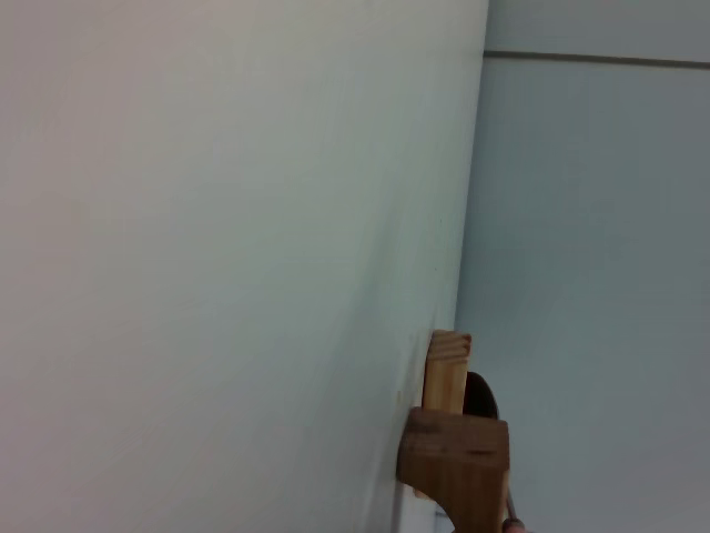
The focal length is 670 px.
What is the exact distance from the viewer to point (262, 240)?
0.062 meters

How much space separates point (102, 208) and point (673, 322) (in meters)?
0.479

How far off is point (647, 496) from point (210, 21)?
567mm

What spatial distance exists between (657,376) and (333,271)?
1.469ft

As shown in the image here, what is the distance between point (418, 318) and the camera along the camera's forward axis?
213 millimetres

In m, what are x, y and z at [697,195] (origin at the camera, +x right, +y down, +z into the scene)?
(0.214, -0.045, 0.418)

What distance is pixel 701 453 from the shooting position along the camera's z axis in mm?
493

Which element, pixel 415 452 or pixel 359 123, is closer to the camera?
pixel 359 123

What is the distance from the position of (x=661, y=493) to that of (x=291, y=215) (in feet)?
1.771

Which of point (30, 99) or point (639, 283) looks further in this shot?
point (639, 283)

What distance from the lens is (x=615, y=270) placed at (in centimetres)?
45.1

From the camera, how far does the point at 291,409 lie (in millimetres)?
79

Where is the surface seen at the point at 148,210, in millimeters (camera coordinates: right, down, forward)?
(-12, -4, 42)

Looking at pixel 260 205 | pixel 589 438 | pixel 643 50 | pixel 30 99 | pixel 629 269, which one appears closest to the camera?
pixel 30 99

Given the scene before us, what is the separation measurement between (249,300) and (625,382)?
0.477m

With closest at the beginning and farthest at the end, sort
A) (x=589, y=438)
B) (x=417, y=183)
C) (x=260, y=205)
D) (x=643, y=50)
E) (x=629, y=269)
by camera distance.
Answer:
(x=260, y=205) < (x=417, y=183) < (x=643, y=50) < (x=629, y=269) < (x=589, y=438)

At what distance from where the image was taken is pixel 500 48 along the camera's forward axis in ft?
1.348

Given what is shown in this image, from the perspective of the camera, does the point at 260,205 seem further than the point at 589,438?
No

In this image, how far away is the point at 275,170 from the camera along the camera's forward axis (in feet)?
0.209

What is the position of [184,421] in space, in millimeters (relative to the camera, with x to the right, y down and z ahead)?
(-12, 11, 51)

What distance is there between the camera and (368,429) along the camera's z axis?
0.454 feet

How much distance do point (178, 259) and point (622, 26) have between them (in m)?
0.408

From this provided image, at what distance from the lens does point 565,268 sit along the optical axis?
0.459 m
